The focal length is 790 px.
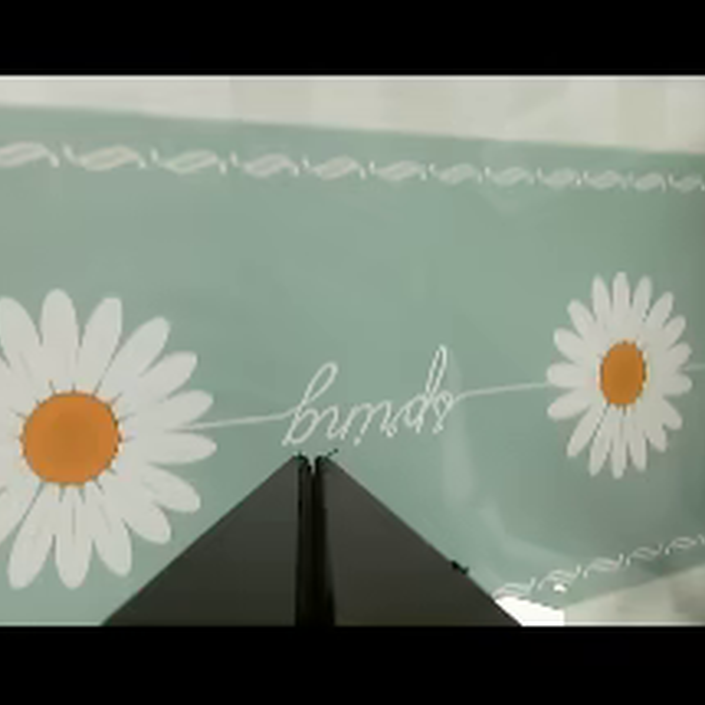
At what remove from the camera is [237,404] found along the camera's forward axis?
34.7cm

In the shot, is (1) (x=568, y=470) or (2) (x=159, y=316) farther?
(1) (x=568, y=470)

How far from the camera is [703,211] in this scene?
0.49 m

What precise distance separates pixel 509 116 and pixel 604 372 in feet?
0.51

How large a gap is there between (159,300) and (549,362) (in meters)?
0.22

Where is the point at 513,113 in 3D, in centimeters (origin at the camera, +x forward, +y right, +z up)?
(41.6, 8.4, 12.5)

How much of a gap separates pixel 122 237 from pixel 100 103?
0.05 meters

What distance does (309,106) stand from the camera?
0.36 meters

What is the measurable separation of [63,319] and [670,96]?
0.37 meters

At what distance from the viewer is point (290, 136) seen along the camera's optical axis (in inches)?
13.89

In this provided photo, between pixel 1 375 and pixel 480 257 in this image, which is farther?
pixel 480 257

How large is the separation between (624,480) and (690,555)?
0.08m

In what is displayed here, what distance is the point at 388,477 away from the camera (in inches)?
15.31

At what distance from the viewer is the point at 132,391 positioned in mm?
323

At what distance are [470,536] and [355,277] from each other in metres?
0.15

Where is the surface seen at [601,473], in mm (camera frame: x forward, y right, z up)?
(462, 144, -71)

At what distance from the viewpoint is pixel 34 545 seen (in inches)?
12.09

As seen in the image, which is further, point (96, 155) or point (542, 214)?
point (542, 214)

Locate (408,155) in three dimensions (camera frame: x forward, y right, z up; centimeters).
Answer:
(38.5, 2.7, 9.5)

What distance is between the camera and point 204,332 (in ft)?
1.11

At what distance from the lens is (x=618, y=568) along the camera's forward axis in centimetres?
47.4
